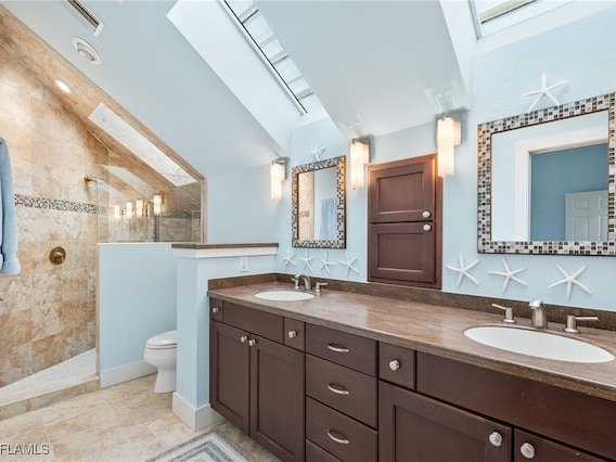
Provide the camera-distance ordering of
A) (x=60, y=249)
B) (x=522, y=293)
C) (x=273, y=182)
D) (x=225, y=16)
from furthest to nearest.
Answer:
(x=60, y=249)
(x=273, y=182)
(x=225, y=16)
(x=522, y=293)

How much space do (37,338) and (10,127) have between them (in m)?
1.83

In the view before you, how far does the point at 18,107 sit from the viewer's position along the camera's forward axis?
2.75 m

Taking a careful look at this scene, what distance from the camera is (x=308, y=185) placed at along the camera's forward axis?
2.44 m

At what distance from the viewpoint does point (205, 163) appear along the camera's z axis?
306 centimetres

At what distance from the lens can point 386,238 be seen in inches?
75.2

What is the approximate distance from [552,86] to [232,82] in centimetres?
187

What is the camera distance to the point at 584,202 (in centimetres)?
127

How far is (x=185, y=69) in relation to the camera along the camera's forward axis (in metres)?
2.16

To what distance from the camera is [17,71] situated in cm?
272

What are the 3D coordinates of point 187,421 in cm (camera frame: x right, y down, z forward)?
(-81, 128, 211)

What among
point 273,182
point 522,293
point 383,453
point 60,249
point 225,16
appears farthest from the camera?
point 60,249

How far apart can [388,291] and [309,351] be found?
668 mm

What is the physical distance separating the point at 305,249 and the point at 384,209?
2.50 feet

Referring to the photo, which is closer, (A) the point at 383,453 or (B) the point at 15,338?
(A) the point at 383,453

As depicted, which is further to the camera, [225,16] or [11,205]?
[225,16]

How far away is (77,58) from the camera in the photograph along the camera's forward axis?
247cm

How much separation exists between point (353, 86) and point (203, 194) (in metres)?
2.10

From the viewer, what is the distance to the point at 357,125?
197cm

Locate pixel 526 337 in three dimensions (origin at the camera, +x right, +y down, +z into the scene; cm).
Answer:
(91, 45, 125)

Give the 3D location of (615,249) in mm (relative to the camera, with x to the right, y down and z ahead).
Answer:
(1211, 75, 1165)

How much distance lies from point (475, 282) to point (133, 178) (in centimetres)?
337

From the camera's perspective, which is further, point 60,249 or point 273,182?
point 60,249
